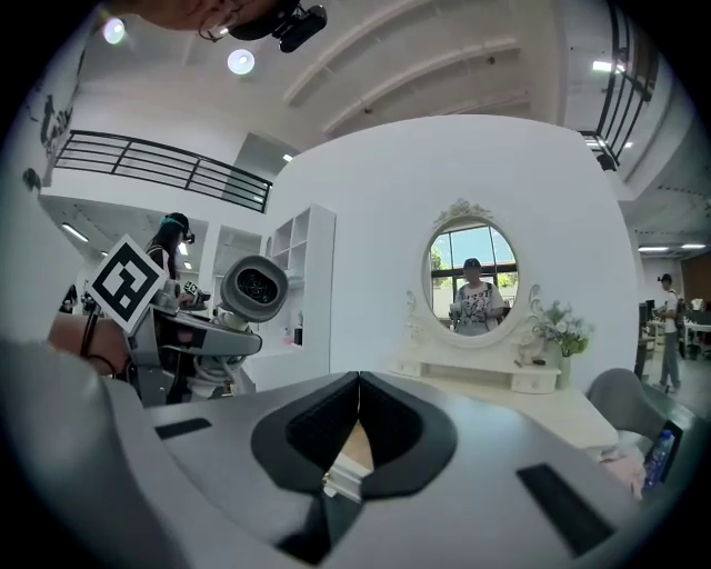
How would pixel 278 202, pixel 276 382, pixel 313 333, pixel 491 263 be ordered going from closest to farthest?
pixel 491 263 → pixel 276 382 → pixel 313 333 → pixel 278 202

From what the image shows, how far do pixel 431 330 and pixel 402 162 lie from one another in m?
1.081

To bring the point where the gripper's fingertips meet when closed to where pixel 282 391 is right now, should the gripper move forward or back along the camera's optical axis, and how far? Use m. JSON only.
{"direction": "back", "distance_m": 0.034}

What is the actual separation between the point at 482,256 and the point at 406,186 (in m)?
0.628

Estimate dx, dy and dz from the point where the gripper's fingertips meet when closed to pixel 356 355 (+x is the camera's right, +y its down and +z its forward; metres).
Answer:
(-0.009, 0.402, 0.989)

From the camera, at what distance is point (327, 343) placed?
4.241 ft

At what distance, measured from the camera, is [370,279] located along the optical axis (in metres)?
1.067

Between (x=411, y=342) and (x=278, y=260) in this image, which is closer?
(x=411, y=342)

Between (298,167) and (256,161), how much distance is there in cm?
214.5

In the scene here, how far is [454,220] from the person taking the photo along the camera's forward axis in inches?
28.51

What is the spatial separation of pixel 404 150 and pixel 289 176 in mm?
2105

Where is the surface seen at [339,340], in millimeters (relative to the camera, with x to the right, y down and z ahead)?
(-142, 394, 1221)

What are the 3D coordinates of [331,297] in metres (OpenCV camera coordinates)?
(-0.211, 0.075, 1.318)

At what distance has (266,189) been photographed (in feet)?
9.521

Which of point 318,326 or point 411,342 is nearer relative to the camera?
point 411,342

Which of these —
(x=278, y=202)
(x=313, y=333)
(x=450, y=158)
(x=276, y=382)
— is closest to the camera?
(x=450, y=158)

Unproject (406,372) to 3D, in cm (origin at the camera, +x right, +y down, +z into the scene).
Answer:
(22.0, 39.3, 71.6)

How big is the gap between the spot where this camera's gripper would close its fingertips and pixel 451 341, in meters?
0.752

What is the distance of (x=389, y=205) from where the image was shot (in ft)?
3.326

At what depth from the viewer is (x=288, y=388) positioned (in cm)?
7.7

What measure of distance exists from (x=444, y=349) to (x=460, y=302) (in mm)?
229

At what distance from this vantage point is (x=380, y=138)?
3.731 ft

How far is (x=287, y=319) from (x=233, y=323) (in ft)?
5.478

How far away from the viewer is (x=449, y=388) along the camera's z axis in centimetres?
56.3

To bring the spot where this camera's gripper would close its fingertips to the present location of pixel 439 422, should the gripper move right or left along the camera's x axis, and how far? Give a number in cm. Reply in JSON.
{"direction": "right", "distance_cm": 3.8}

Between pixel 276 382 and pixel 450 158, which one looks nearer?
pixel 450 158

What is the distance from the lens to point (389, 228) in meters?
0.998
